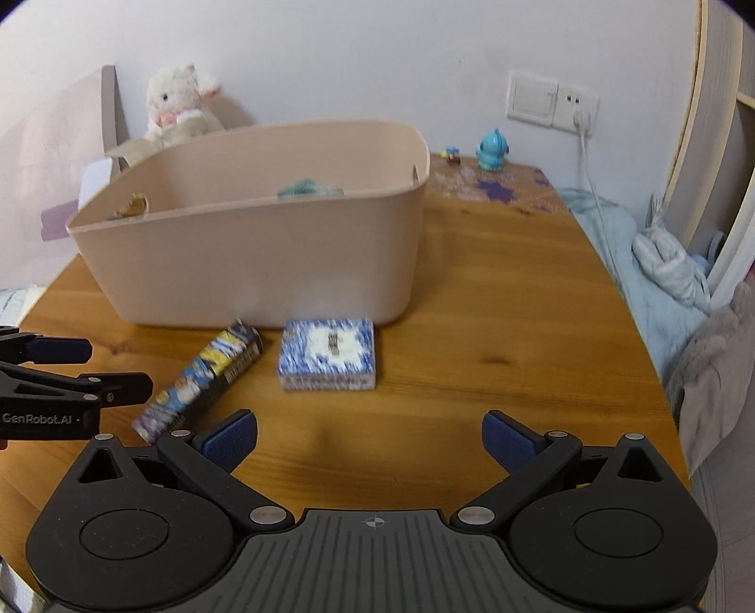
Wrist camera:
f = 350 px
Q1. Suppose the robot picks up the blue-and-white tissue pack, then the blue figurine. Which way does its hand move between the picks, left or right?
A) left
B) right
A1. B

Q2. If a tool sweeps the blue figurine leftward in the camera image, does the blue figurine get closer to the blue-and-white tissue pack?
A) yes
B) no
A2. A

Q3. If a horizontal line swept down the image from its top edge, which would it touch first, the blue figurine or the blue-and-white tissue pack?
A) the blue-and-white tissue pack
B) the blue figurine
A3. B

